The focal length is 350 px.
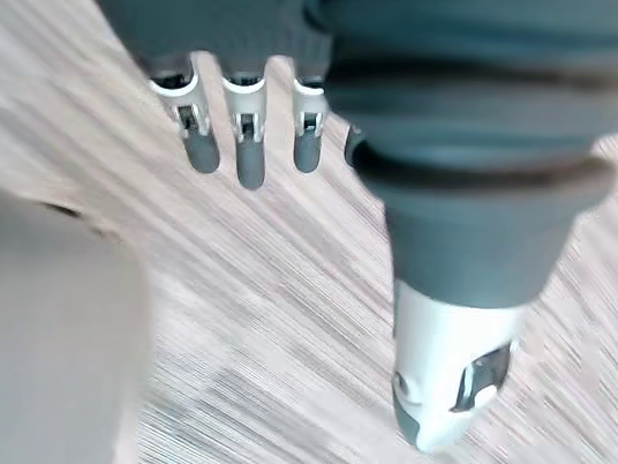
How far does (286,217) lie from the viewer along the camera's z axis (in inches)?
24.34

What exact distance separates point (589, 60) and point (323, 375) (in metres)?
0.62

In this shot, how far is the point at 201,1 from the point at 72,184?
511 mm

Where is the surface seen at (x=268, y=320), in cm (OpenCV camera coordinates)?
(-7.0, 14.9, 57.9)

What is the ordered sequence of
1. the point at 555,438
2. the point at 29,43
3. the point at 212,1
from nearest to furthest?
the point at 212,1
the point at 29,43
the point at 555,438

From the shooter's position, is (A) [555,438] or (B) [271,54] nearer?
(B) [271,54]

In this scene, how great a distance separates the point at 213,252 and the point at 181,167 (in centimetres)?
13.9

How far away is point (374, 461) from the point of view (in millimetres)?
644

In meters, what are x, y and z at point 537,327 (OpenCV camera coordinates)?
(0.594, 0.249, 0.920)

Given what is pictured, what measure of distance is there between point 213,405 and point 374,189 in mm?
552

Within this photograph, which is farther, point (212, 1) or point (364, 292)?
point (364, 292)

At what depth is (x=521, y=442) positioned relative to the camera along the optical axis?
846 millimetres

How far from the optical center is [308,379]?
0.60m

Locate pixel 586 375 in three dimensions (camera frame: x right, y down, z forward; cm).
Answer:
(79.1, 41.1, 100.5)

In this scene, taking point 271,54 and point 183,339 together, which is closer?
point 271,54

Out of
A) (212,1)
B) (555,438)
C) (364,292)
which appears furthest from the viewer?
(555,438)

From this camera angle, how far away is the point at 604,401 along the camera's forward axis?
1.04m

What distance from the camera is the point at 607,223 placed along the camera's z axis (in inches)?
45.32

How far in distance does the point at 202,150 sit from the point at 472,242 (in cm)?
17.0

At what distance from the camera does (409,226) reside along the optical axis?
7.1 centimetres

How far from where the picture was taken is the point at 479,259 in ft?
0.24

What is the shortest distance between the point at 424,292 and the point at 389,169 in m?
0.04

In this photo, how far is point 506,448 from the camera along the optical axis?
2.689ft
